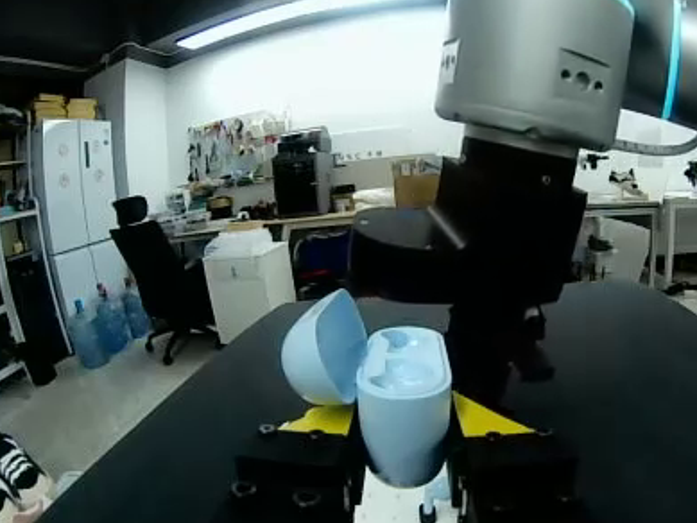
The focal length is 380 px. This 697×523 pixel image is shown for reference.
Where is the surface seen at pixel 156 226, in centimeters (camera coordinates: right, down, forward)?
(-113.3, -19.4, 201.2)

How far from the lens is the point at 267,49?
314.1 cm

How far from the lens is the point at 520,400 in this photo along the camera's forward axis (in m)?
0.312

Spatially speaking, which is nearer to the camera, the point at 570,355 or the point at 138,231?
the point at 570,355

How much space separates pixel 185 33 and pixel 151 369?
2.892 m

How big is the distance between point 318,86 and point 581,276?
2709 mm

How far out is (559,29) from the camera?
0.369 ft

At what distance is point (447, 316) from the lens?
548 mm

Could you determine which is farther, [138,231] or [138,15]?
[138,15]

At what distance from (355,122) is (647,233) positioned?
95.87 inches

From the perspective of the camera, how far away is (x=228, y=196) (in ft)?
11.328

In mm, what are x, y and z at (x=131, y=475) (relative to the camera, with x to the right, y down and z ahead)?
(-205, 189, 260)

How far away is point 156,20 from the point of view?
2.820 m

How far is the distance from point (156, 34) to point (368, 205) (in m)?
2.762

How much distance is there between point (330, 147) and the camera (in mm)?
2961

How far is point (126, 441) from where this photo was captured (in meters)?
0.312

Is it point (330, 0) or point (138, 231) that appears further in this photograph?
point (330, 0)
